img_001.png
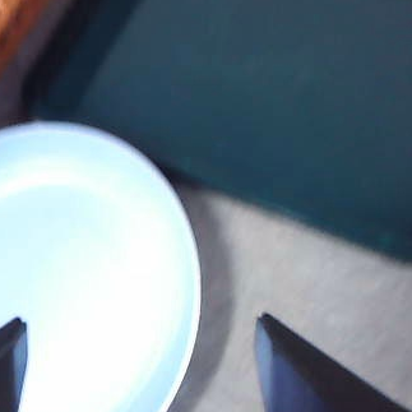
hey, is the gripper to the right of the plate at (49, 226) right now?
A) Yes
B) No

A

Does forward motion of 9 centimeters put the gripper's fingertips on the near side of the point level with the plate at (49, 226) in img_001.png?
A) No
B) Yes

B

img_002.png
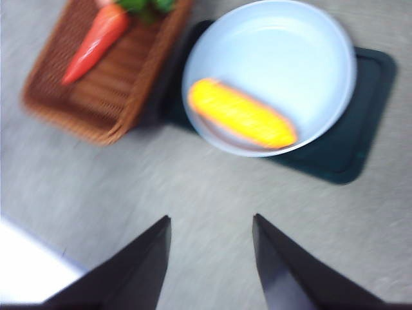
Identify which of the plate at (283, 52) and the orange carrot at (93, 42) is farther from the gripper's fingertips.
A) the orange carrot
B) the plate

A

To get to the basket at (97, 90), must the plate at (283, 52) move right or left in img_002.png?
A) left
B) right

A

